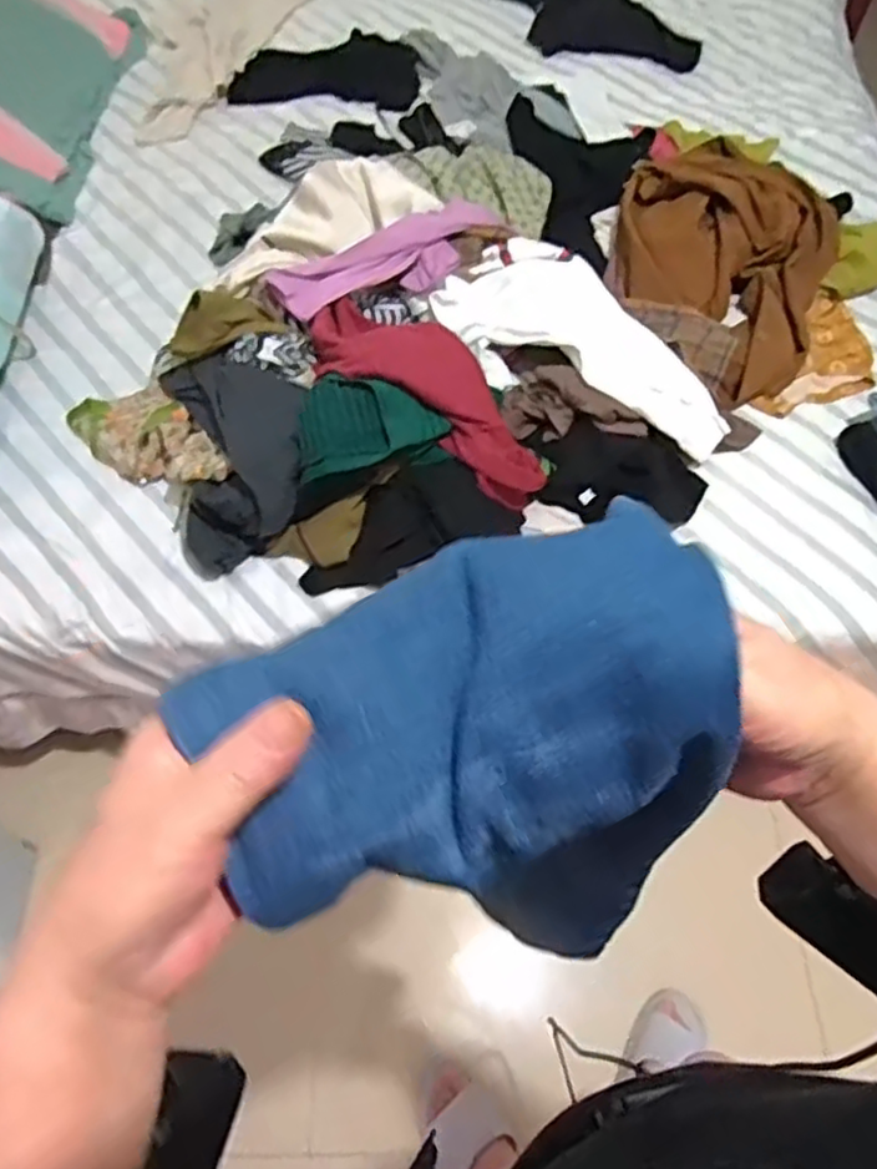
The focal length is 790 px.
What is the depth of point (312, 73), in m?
1.59
